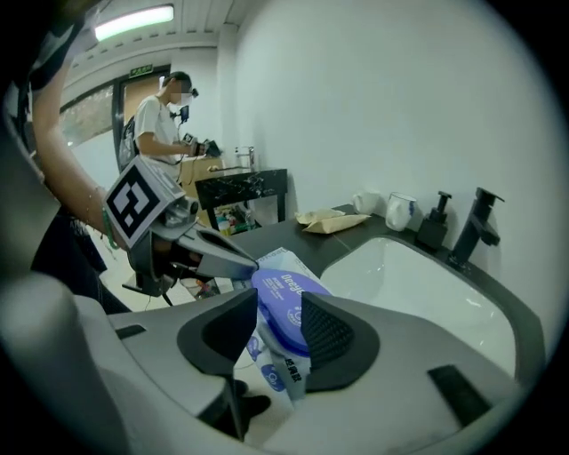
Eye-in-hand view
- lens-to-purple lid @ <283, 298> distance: 0.126 m
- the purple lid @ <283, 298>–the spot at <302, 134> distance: 0.686 m
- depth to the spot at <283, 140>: 0.700 m
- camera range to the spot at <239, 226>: 1.029 m
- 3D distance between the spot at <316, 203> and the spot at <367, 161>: 0.304 m
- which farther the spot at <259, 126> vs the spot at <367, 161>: the spot at <259, 126>
